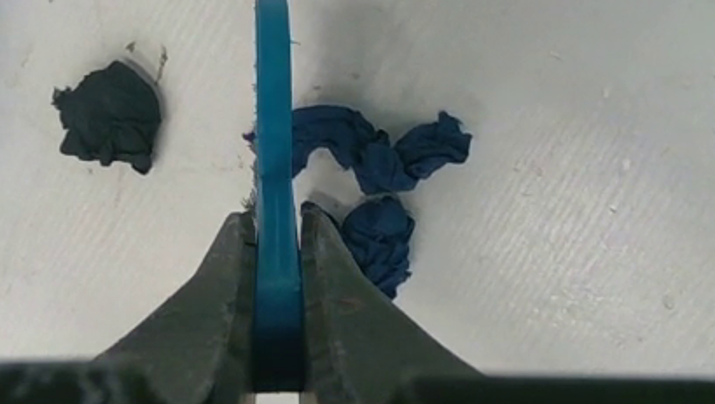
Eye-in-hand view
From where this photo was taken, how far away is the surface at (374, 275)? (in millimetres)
312

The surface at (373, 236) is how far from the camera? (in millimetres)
310

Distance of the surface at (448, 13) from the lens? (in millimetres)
305

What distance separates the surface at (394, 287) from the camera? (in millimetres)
320

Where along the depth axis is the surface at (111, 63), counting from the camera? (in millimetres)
325

